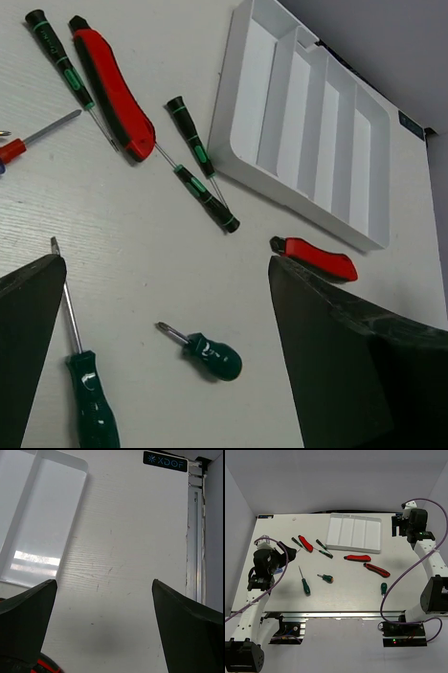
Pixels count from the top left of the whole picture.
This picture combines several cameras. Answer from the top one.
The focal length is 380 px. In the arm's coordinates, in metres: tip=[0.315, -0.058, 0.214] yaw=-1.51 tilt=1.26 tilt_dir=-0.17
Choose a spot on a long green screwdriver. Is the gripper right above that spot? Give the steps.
Long green screwdriver: at (91, 400)
Where the gripper would land: (30, 301)
Offset right in the image: about 0.050 m
Offset up in the image: about -0.075 m
Image right, in the arm's axes = (cos(yaw), sin(yaw)) = (cos(-1.51), sin(-1.51)) = (0.061, -0.998)
Image up, in the arm's axes = (-sin(yaw), cos(yaw)) = (0.998, 0.061)
Move = offset right * image right + offset up * image up = 0.050 * (0.061, -0.998) + (-0.075) * (0.998, 0.061) = (-0.072, -0.054) m
Target = tip + move = (0.315, -0.058) + (-0.072, -0.054) = (0.243, -0.112) m
Length of the move = sqrt((-0.072)^2 + (-0.054)^2) = 0.090 m
Lined up (within 0.02 m)? 0.090 >= 0.02, so no
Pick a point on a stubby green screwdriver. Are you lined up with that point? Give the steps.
Stubby green screwdriver: at (211, 355)
Where the gripper would land: (30, 301)
Offset right in the image: about 0.167 m
Offset up in the image: about -0.043 m
Image right, in the arm's axes = (cos(yaw), sin(yaw)) = (cos(-1.51), sin(-1.51)) = (0.061, -0.998)
Image up, in the arm's axes = (-sin(yaw), cos(yaw)) = (0.998, 0.061)
Move = offset right * image right + offset up * image up = 0.167 * (0.061, -0.998) + (-0.043) * (0.998, 0.061) = (-0.033, -0.169) m
Target = tip + move = (0.315, -0.058) + (-0.033, -0.169) = (0.282, -0.227) m
Length of the move = sqrt((-0.033)^2 + (-0.169)^2) = 0.172 m
Lined up (within 0.02 m)? 0.172 >= 0.02, so no
